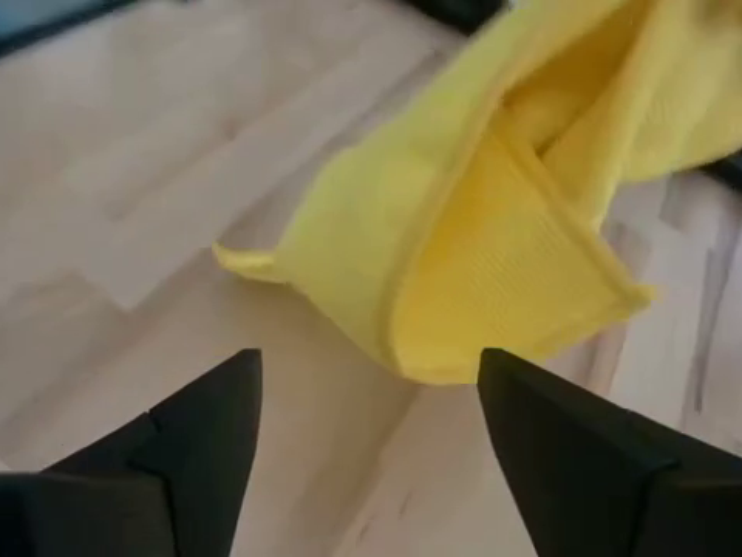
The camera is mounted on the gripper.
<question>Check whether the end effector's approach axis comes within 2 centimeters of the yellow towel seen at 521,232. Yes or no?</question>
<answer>No.</answer>
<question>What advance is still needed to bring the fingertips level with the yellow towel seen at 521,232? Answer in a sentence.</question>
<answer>The forward offset of the yellow towel seen at 521,232 from the gripper's fingertips along the tool axis is 5 centimeters.</answer>
